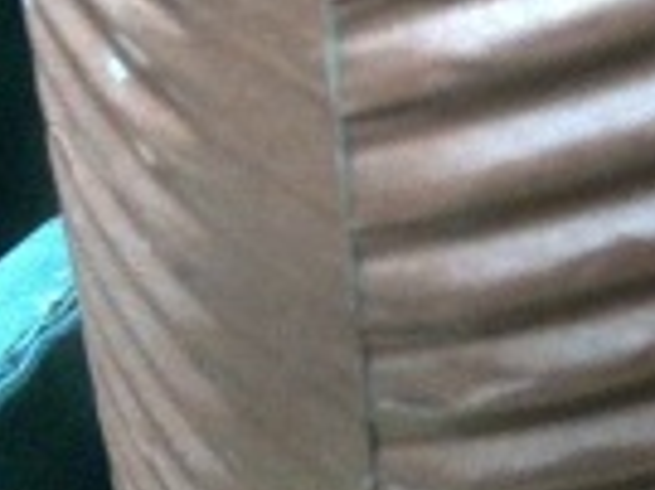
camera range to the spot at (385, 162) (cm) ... 4.5
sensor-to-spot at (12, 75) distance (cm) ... 137.8
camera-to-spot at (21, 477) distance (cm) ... 7.8
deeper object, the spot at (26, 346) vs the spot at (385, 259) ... spot at (26, 346)
